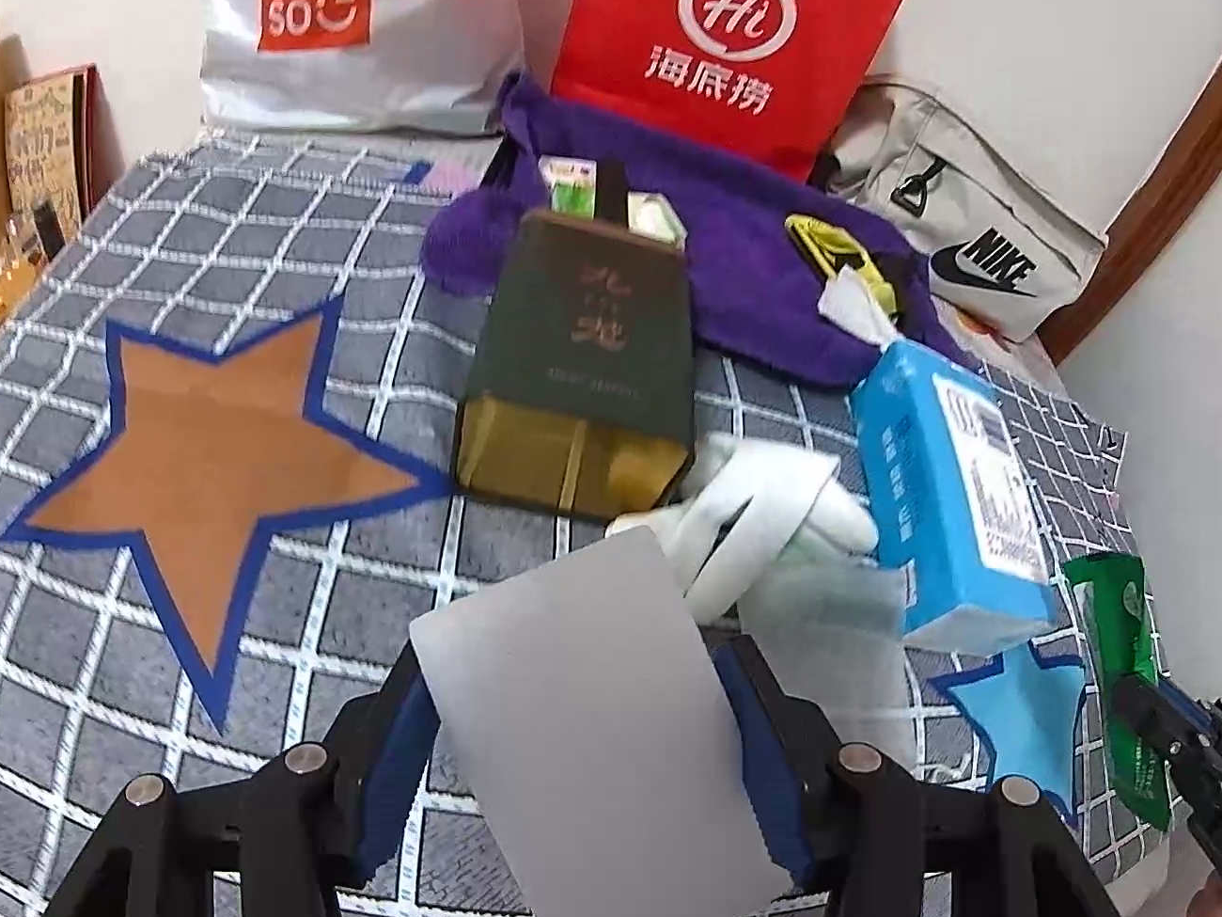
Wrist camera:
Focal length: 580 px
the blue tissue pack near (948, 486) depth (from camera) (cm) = 22.7
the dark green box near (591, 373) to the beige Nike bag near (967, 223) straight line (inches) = 17.6
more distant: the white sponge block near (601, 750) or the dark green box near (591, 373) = dark green box
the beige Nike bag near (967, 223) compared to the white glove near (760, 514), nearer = white glove
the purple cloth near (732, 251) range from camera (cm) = 36.3
